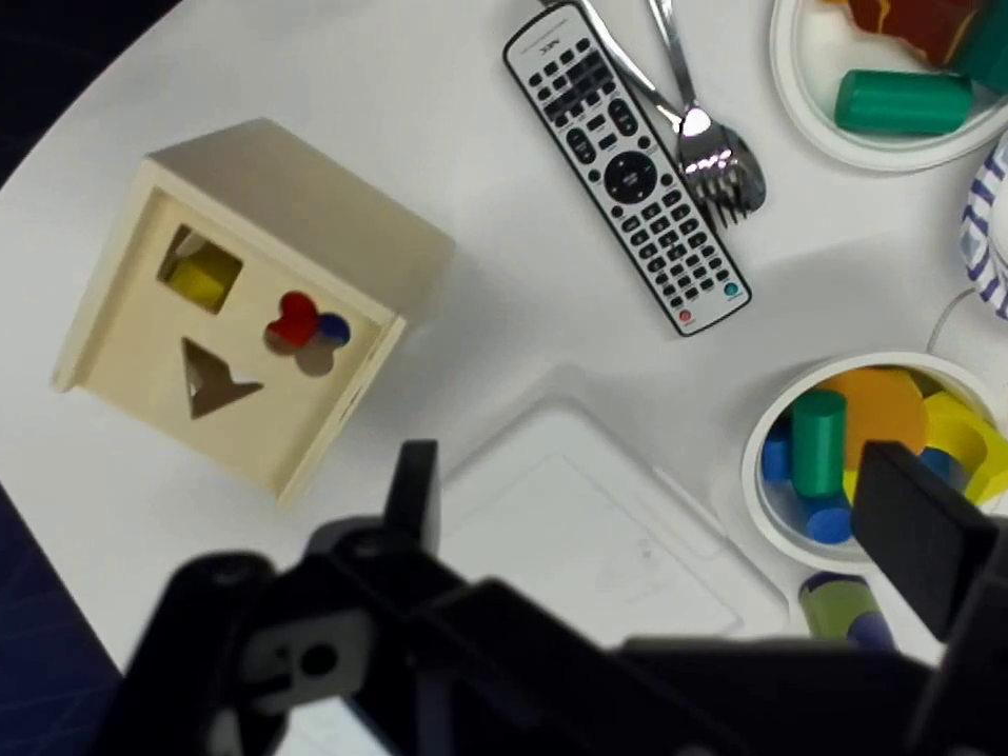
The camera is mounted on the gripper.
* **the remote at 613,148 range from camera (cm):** 43.3
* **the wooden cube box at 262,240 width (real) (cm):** 14.0
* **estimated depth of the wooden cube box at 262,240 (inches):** 13.9
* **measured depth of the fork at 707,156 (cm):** 43.7
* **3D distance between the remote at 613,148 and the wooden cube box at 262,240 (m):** 0.201
